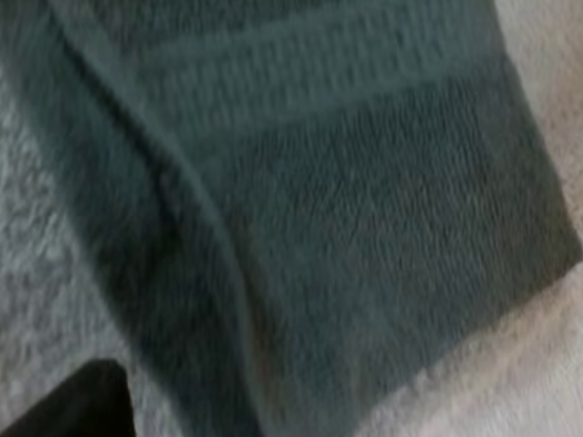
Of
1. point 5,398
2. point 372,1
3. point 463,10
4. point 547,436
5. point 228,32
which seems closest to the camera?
point 5,398

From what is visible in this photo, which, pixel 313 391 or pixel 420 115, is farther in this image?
pixel 420 115

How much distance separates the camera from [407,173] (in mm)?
239

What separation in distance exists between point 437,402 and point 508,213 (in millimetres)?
70

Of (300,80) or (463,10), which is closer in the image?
(300,80)

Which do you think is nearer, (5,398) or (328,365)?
(5,398)

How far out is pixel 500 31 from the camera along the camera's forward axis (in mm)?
271

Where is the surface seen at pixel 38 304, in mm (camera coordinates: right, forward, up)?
(-54, 174, -19)

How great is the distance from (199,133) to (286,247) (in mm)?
39

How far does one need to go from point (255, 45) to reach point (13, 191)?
71 millimetres

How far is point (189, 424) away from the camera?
0.635 feet

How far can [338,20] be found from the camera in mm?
221

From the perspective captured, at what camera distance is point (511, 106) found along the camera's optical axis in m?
0.273

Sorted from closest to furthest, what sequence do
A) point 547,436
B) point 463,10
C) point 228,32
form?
point 228,32
point 463,10
point 547,436

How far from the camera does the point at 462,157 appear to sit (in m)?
0.254

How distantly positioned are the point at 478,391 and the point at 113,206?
0.482 feet

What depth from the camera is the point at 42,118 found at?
17.3 centimetres

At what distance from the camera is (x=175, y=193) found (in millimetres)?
187

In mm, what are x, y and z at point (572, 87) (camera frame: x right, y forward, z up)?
(110, 304, 51)

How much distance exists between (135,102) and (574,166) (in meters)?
0.190

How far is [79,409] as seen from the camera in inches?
3.32

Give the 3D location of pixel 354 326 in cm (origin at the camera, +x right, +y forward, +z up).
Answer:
(1.8, 22.4, -3.1)
